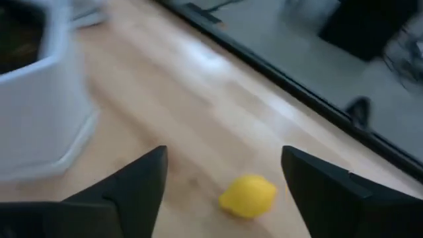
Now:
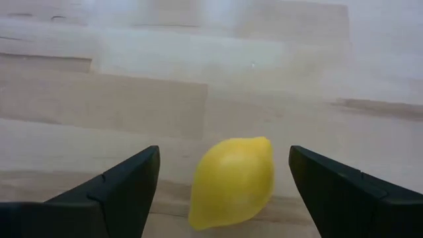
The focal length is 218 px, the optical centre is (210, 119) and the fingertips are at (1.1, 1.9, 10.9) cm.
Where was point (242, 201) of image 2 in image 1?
[250, 204]
